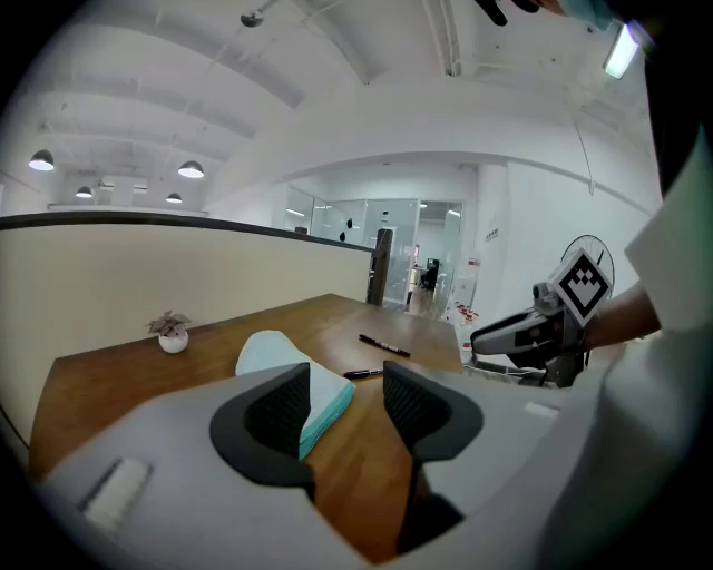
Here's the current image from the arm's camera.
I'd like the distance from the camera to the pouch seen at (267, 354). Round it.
24 cm
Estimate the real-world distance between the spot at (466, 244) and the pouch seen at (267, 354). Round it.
357 cm
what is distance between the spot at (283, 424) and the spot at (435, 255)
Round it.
425 cm
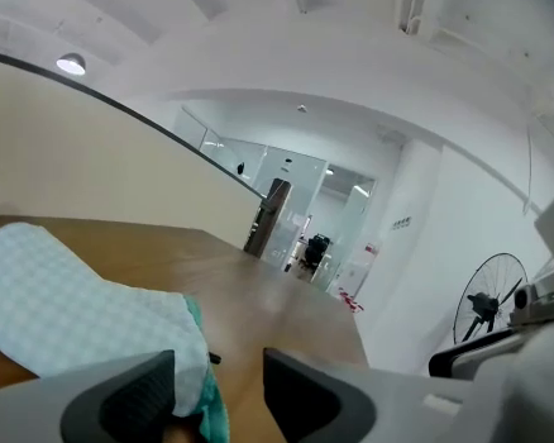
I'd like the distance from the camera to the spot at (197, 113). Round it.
346 cm
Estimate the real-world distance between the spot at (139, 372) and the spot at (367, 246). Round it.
289 cm
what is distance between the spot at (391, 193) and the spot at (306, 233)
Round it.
174 cm
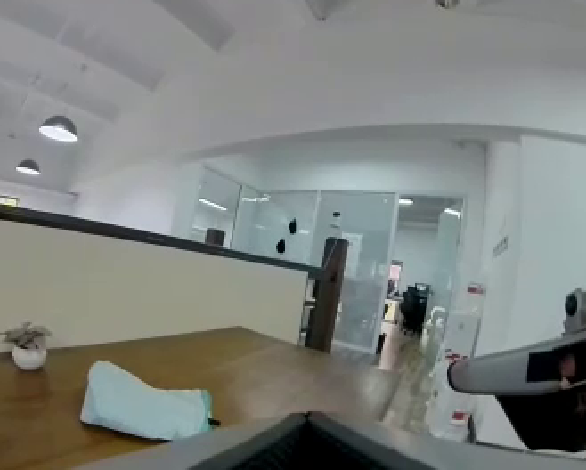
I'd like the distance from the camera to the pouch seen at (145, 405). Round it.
28 cm
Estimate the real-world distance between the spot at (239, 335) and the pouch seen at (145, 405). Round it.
56 cm
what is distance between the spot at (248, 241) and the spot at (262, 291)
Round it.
375 cm
